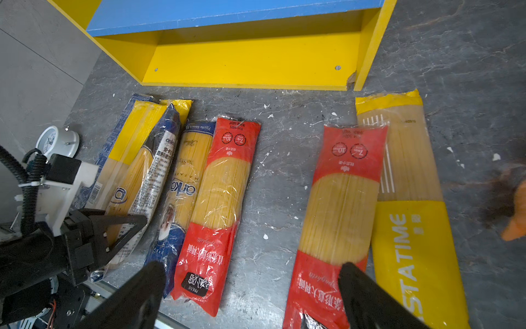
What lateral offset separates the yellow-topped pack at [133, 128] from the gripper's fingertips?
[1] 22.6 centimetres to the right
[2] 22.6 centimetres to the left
[2] 22.6 centimetres to the left
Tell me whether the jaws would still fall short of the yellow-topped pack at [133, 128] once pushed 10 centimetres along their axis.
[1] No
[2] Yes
[2] Yes
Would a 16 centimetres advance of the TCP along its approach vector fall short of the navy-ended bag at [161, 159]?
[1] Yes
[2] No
[1] Yes
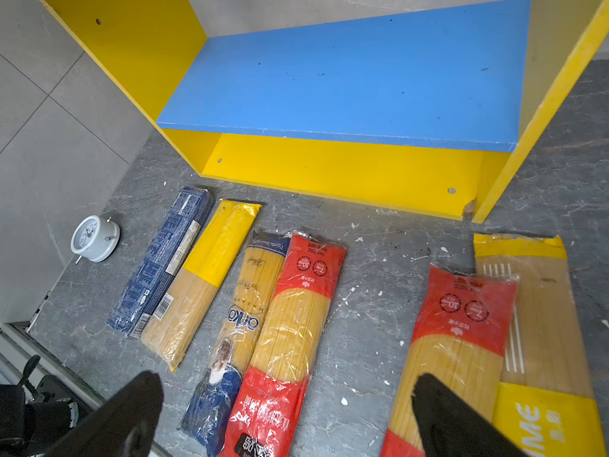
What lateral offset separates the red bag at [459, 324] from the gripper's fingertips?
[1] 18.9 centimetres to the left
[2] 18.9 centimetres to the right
[2] 18.9 centimetres to the right
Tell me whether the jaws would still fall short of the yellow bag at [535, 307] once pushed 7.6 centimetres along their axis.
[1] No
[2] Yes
[2] Yes
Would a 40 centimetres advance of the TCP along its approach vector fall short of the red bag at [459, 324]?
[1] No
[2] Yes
[1] No
